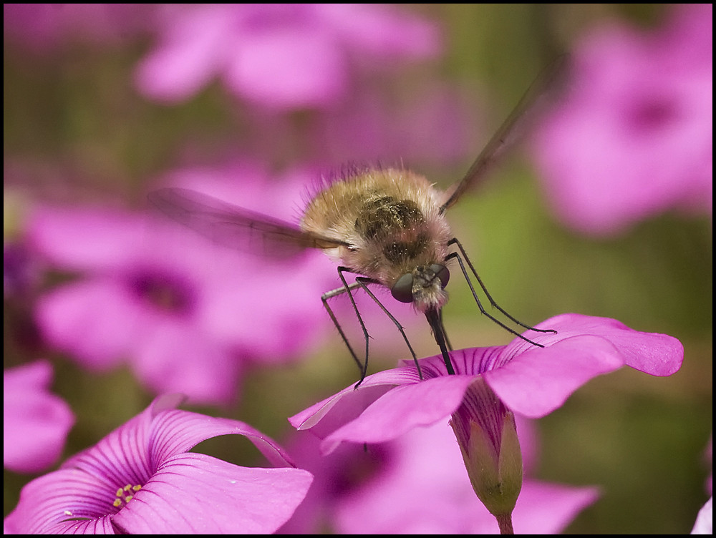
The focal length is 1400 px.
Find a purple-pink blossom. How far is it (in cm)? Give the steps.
Pixel: (501, 374)
Edge pixels: (295, 426), (676, 340)
Span in pixels = √((676 − 295)² + (426 − 340)²) = 391 px
Actual span ≈ 2.0 cm
Distance = focal length × actual span / span in pixels = 1400 × 2.0 / 391 = 7.2 cm
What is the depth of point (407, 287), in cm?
7.9
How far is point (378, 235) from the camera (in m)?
0.08
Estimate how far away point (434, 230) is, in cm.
8.1
